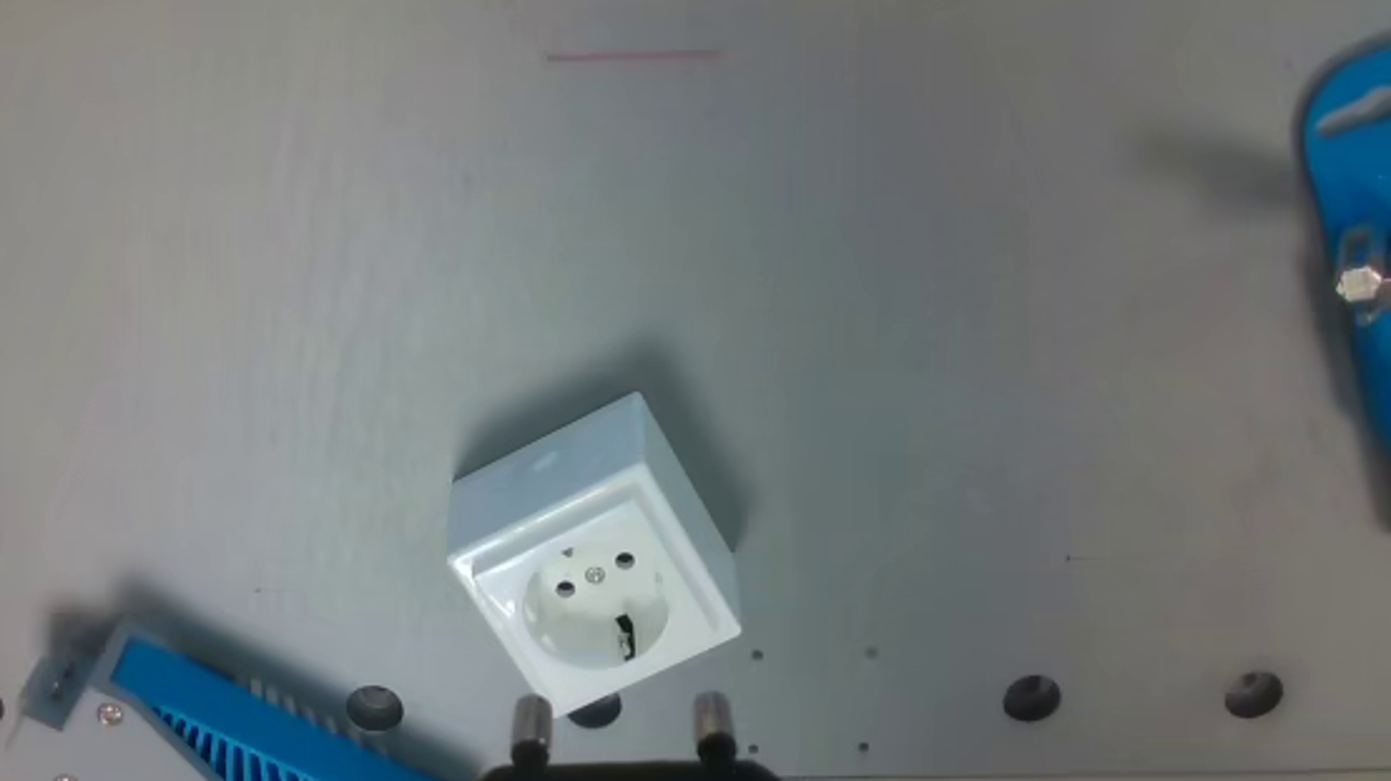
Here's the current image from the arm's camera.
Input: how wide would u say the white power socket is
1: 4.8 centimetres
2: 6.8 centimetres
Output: 2
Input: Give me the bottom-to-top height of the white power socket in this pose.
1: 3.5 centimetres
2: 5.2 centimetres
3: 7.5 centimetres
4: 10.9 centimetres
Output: 2
